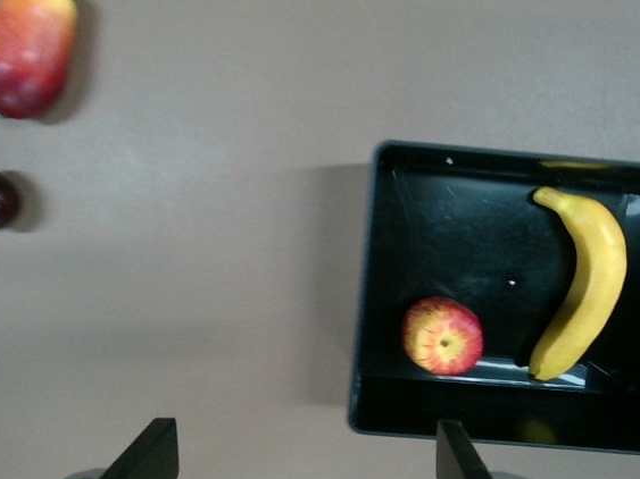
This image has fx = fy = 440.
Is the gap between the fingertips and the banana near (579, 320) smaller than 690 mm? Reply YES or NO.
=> YES
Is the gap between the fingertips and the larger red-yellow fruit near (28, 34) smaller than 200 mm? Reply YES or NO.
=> NO
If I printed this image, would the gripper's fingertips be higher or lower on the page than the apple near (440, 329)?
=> lower
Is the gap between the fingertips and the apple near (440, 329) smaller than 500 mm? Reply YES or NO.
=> YES
